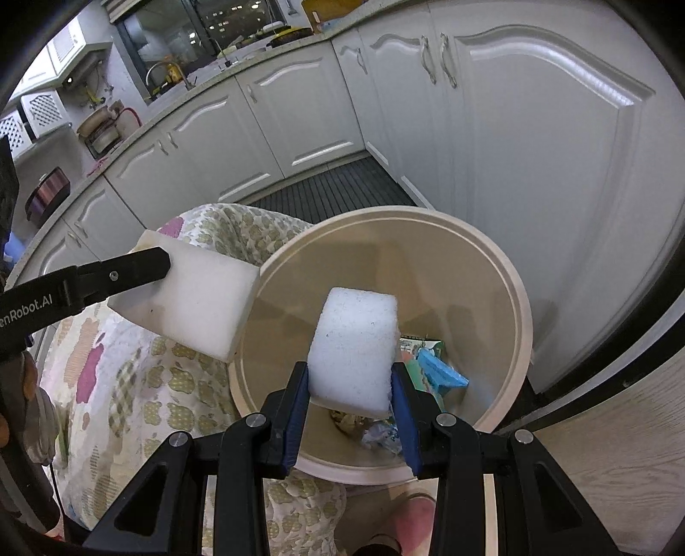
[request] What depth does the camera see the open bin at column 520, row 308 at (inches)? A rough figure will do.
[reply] It's roughly 7 in from the lens.
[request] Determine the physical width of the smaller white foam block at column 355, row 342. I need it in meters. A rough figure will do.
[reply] Maybe 0.04 m.
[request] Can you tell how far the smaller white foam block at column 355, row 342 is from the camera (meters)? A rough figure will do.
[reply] About 0.12 m.
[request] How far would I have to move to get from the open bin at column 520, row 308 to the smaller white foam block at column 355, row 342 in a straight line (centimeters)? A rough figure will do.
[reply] Estimated: 14 cm.
